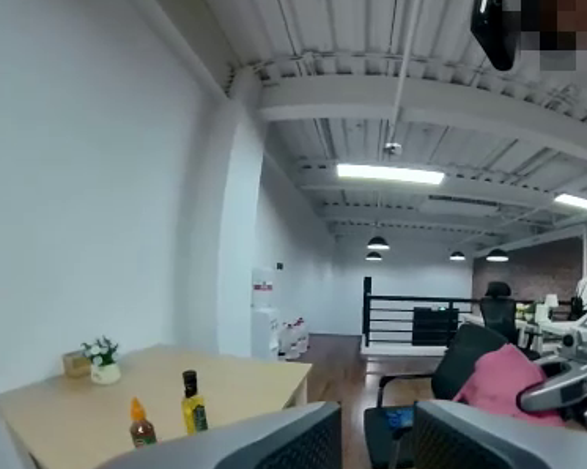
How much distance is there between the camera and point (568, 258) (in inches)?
107.25

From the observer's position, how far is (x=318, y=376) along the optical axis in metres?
2.648

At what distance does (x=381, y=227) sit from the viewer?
15.464 feet

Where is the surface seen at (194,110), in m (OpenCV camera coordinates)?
(-0.763, -0.915, 1.764)

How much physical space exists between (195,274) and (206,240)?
10.23 inches

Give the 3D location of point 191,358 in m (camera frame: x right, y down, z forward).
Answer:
(-0.568, 0.615, 1.164)

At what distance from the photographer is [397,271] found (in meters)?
4.409

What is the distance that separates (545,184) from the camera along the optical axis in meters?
2.663

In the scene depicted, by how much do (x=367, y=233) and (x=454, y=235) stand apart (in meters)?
1.856

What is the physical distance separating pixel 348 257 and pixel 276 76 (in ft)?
11.402

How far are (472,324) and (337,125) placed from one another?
2615 millimetres

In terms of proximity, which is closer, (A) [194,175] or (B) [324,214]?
(A) [194,175]

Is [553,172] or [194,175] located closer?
[194,175]

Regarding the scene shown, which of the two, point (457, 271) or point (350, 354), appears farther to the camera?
point (457, 271)

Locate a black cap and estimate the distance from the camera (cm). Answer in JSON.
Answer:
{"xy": [189, 381], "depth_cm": 52.0}

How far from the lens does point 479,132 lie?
7.221ft

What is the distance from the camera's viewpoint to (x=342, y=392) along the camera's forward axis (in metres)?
2.176

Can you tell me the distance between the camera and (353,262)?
4692mm
